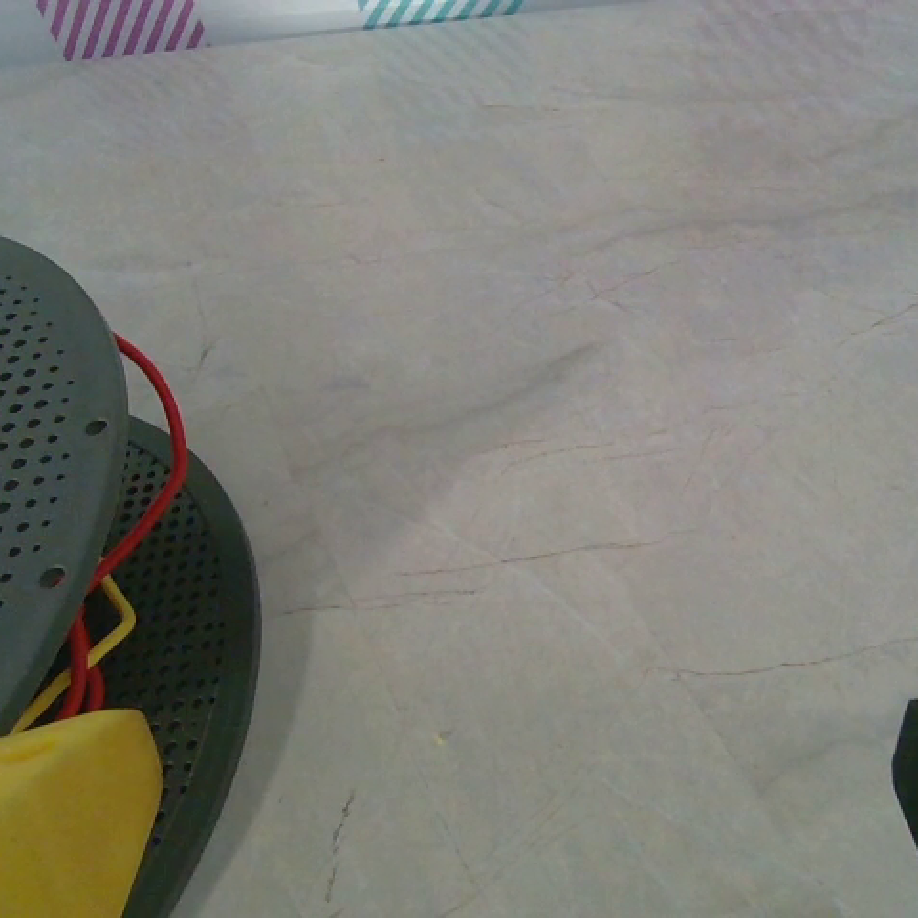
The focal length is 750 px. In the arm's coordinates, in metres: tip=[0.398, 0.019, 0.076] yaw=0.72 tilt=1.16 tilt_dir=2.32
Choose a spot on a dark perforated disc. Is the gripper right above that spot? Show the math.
Dark perforated disc: pixel (18, 393)
Going straight down, the gripper lands at: (551, 863)
Gap right in the picture ≈ -0.092 m
Gap up in the picture ≈ 0.065 m
Picture right, in the arm's axes = (cos(yaw), sin(yaw)) = (cos(0.72), sin(0.72)) = (0.752, 0.659)
Picture up, in the arm's axes = (-sin(yaw), cos(yaw)) = (-0.659, 0.752)
Move = gap right × picture right + gap up × picture up = -0.092 × (0.752, 0.659) + 0.065 × (-0.659, 0.752) = (-0.112, -0.012) m
Goal = tip + move = (0.398, 0.019) + (-0.112, -0.012) = (0.286, 0.007) m
Length of the move = √((-0.112)² + (-0.012)²) = 0.113 m
Lined up (within 0.02 m)? 0.113 ≥ 0.02, so no
